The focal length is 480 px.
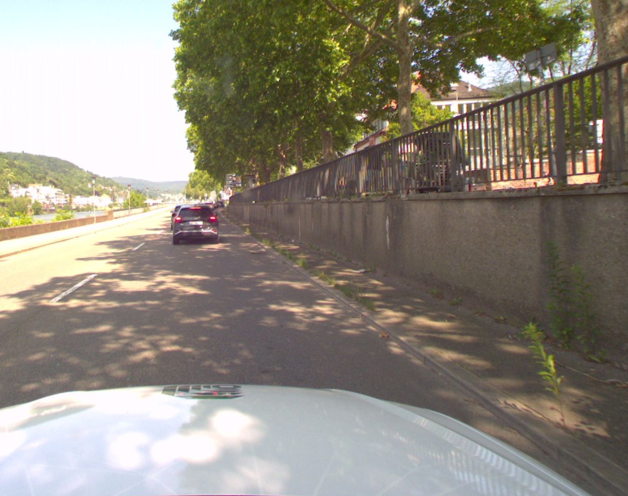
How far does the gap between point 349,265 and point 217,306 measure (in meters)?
4.21

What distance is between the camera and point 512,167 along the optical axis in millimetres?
5975

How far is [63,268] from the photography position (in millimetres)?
11221

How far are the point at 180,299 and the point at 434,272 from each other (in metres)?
3.78

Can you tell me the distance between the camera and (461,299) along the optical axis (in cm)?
690

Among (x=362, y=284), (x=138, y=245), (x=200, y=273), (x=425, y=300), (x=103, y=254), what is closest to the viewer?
(x=425, y=300)

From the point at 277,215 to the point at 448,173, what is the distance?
1489cm

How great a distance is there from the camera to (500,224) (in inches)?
237

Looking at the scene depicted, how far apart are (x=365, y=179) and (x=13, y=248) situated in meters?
14.2

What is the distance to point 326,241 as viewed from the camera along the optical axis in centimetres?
1342

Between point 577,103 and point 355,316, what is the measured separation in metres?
3.34

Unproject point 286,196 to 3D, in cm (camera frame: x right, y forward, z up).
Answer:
(-130, 2039, 215)

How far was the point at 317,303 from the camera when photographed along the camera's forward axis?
298 inches

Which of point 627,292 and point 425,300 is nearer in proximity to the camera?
point 627,292

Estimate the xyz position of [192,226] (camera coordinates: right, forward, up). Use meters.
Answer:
(-4.57, 17.50, 0.78)

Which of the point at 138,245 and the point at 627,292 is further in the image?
the point at 138,245

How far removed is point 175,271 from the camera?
10.9 m

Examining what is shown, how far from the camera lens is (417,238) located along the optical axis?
26.3 feet

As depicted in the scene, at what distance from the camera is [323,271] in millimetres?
10125

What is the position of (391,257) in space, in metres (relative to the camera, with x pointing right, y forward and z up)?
(1.22, 9.11, -0.14)

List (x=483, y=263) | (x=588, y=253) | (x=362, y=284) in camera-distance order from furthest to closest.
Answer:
1. (x=362, y=284)
2. (x=483, y=263)
3. (x=588, y=253)

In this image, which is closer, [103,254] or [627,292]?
[627,292]

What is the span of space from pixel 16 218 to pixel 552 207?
31575 millimetres
